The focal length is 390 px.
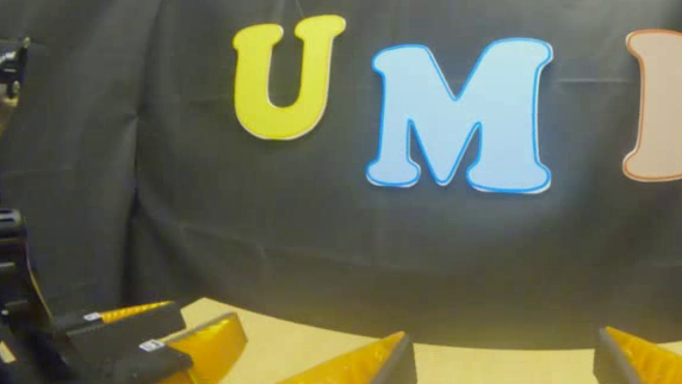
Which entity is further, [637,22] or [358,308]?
[358,308]

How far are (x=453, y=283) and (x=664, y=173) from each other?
433mm

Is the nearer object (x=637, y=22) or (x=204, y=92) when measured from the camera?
(x=637, y=22)

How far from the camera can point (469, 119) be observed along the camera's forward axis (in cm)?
60.3

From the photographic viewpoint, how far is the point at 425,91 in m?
0.640

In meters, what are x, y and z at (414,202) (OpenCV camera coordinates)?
(0.130, 0.020, 0.669)

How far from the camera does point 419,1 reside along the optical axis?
64.3 centimetres

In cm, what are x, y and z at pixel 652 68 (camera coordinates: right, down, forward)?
(49.2, -23.9, 43.9)

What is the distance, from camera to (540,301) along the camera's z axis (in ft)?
1.896

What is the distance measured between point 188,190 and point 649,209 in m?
0.953

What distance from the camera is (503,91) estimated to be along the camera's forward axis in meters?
0.570

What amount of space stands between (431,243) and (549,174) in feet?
0.819

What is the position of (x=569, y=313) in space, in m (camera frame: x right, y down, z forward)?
(0.380, 0.256, 0.556)

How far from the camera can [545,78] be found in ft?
1.759

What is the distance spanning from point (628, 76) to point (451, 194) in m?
0.390

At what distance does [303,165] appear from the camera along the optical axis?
77.1cm

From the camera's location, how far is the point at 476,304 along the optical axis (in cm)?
63.3

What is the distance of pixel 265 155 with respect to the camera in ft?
2.630

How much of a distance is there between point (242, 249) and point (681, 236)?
2.869ft

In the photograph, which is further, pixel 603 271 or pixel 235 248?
pixel 235 248

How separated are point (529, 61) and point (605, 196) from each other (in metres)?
0.292

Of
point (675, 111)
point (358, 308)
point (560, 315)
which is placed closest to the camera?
point (675, 111)

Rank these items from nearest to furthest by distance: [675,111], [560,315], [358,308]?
[675,111] → [560,315] → [358,308]
